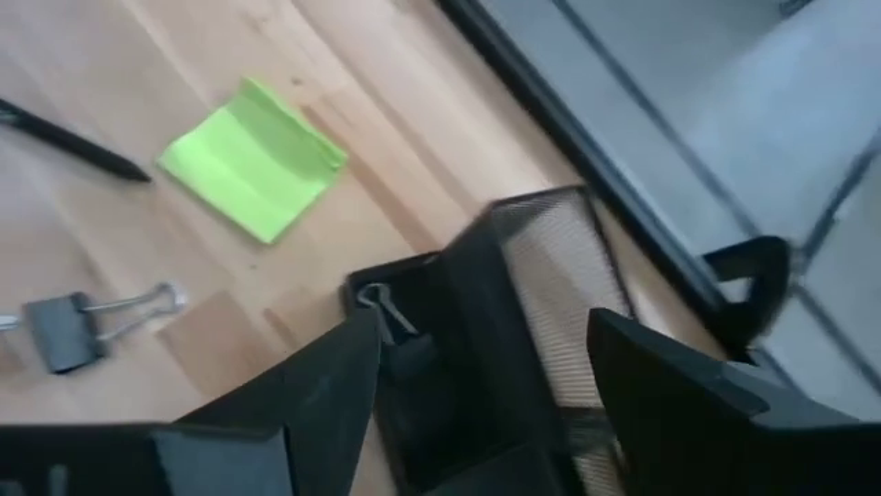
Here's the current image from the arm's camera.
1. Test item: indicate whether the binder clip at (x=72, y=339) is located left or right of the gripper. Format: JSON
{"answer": "left"}
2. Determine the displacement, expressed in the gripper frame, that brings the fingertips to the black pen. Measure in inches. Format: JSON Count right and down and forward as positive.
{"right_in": -8.6, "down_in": -1.6, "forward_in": 5.0}
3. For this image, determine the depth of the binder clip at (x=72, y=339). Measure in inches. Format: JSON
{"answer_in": 7.8}
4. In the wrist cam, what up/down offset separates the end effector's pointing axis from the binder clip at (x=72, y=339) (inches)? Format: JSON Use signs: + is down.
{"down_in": 2.1}
